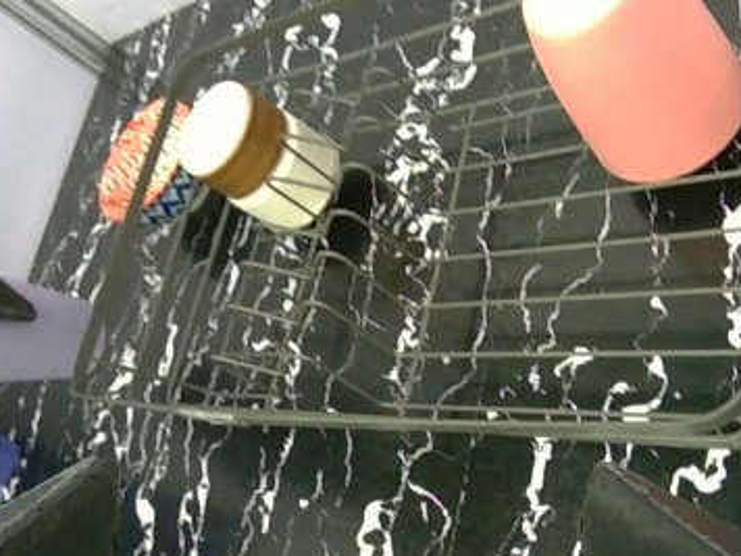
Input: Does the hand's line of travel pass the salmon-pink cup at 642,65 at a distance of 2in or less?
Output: No
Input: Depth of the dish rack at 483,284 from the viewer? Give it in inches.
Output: Roughly 18.8in
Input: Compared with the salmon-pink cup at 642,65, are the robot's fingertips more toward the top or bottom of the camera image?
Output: Bottom
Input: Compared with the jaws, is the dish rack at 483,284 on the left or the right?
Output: Right
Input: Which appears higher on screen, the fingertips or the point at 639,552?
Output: The fingertips
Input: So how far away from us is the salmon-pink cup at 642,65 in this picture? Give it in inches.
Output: Roughly 13.3in
